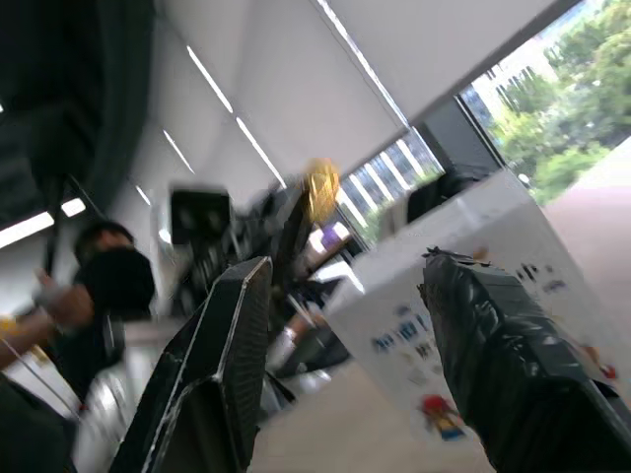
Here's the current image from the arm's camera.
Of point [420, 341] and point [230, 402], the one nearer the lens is point [230, 402].
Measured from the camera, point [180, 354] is 6.4cm away.
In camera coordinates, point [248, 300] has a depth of 7.8cm.
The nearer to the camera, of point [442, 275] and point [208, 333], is point [208, 333].
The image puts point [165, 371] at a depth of 6.2cm.
